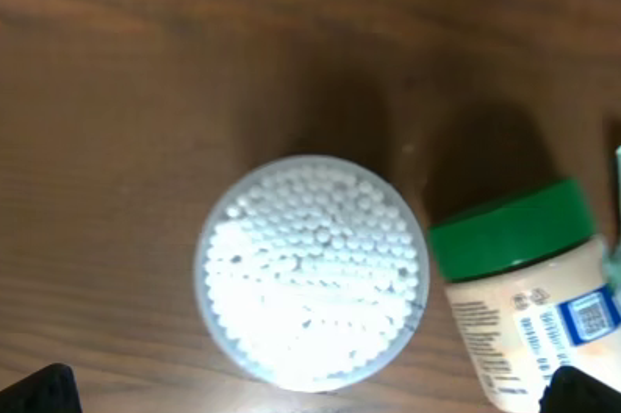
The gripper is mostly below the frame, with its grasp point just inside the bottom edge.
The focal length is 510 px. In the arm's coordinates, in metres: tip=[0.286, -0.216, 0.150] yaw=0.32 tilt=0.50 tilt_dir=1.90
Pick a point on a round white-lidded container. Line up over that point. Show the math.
Round white-lidded container: pixel (310, 258)
Spot straight below the gripper: (304, 324)
Gap right in the picture ≈ 0.002 m
Gap up in the picture ≈ 0.022 m
Picture right, in the arm's axes = (cos(yaw), sin(yaw)) = (cos(0.32), sin(0.32)) = (0.949, 0.315)
Picture up, in the arm's axes = (-sin(yaw), cos(yaw)) = (-0.315, 0.949)
Move = gap right * picture right + gap up * picture up = 0.002 * (0.949, 0.315) + 0.022 * (-0.315, 0.949) = (-0.005, 0.022) m
New position = tip + move = (0.286, -0.216) + (-0.005, 0.022) = (0.281, -0.194) m
Length of the move = sqrt((-0.005)^2 + 0.022^2) = 0.023 m
Lined up already (within 0.02 m)? 0.023 >= 0.02, so no
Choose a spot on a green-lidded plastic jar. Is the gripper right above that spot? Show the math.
Green-lidded plastic jar: pixel (543, 321)
Spot straight below the gripper: (304, 324)
Gap right in the picture ≈ 0.087 m
Gap up in the picture ≈ 0.000 m
Picture right, in the arm's axes = (cos(yaw), sin(yaw)) = (cos(0.32), sin(0.32)) = (0.949, 0.315)
Picture up, in the arm's axes = (-sin(yaw), cos(yaw)) = (-0.315, 0.949)
Move = gap right * picture right + gap up * picture up = 0.087 * (0.949, 0.315) + 0.000 * (-0.315, 0.949) = (0.083, 0.027) m
New position = tip + move = (0.286, -0.216) + (0.083, 0.027) = (0.369, -0.189) m
Length of the move = sqrt(0.083^2 + 0.027^2) = 0.087 m
Lined up (within 0.02 m)? 0.087 >= 0.02, so no
